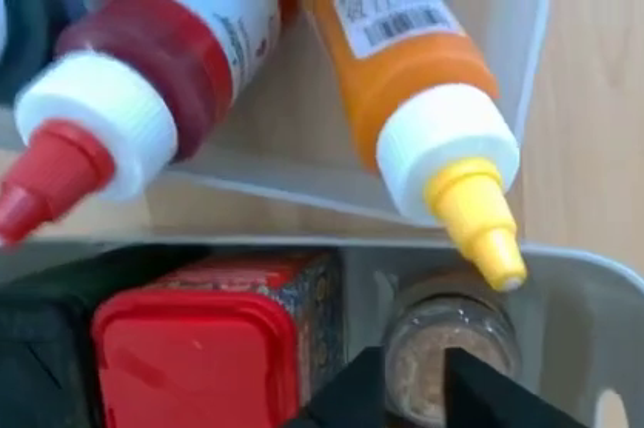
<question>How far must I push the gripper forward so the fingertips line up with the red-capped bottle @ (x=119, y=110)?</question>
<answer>Roughly 0.5cm.</answer>
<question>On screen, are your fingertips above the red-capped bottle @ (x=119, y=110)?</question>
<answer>No.</answer>
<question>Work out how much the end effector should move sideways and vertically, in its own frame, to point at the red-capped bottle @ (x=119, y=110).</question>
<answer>It's 5.8cm to the left and 5.4cm up.</answer>
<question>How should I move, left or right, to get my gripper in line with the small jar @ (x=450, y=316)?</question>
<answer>Right, judging by the image.</answer>
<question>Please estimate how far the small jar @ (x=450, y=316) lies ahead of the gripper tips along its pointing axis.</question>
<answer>2.0cm ahead.</answer>
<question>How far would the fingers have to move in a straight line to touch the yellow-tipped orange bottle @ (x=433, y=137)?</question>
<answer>I'd put it at 4.9cm.</answer>
